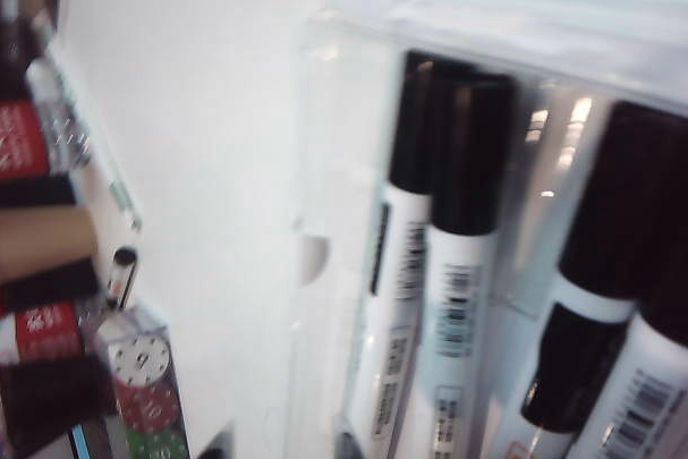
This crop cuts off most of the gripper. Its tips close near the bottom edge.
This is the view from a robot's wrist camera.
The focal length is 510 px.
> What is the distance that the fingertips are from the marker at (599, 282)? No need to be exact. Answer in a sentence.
I'd put it at 6 cm.
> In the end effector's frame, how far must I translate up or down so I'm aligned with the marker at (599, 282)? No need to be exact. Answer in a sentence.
It's 3 cm up in the gripper's frame.
